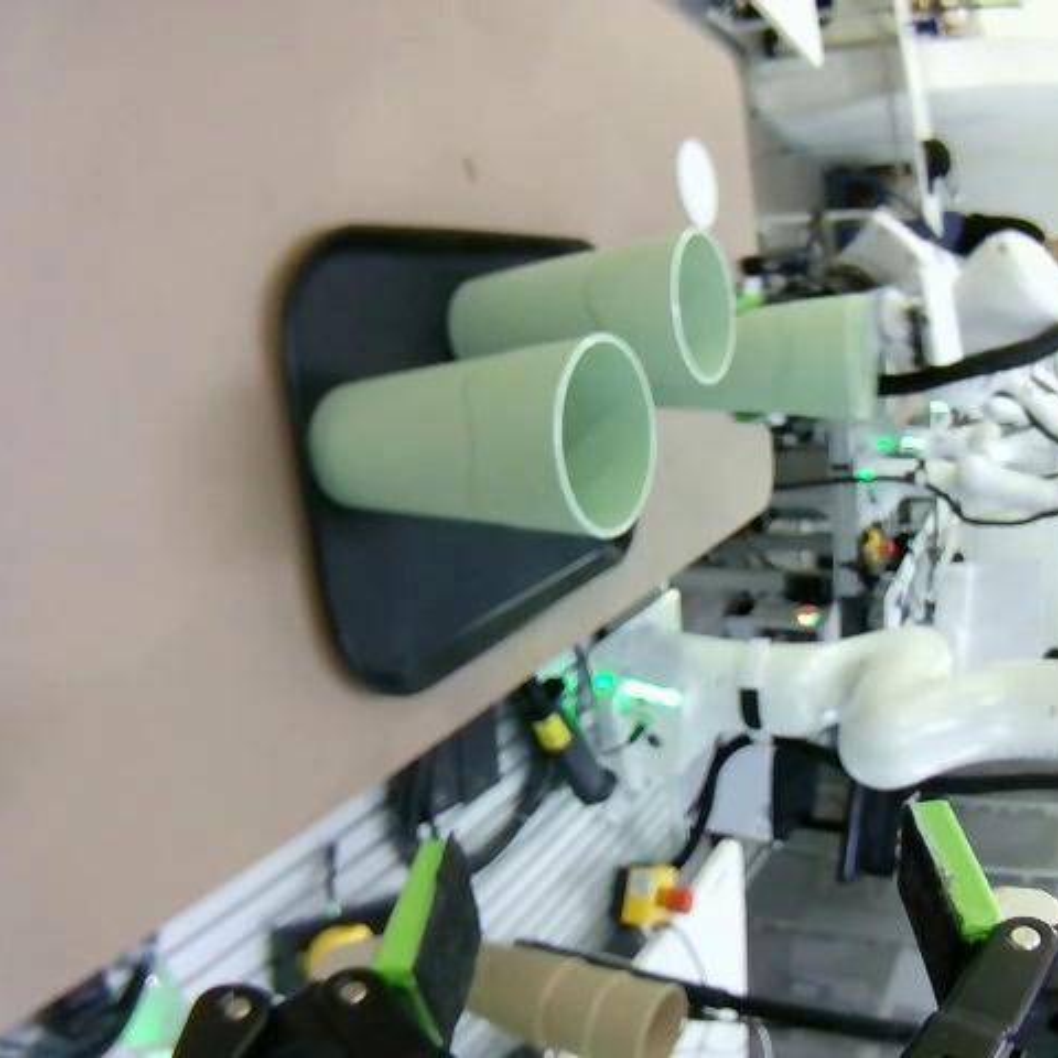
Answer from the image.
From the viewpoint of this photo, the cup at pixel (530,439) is 30.7 cm away.
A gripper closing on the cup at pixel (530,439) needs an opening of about 7.0 cm.
